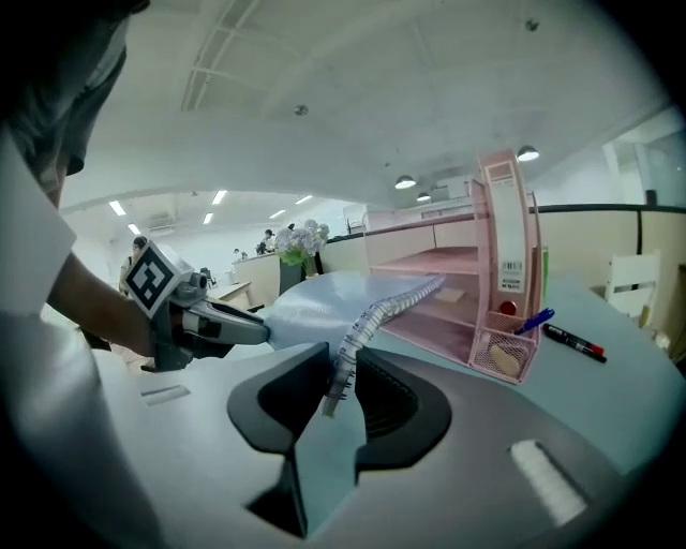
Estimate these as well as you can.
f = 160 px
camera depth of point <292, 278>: 97.0 cm
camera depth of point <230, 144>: 180.7 cm
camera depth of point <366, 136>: 305.6 cm
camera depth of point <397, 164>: 425.9 cm
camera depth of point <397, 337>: 34.6 cm
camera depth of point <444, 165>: 449.5 cm
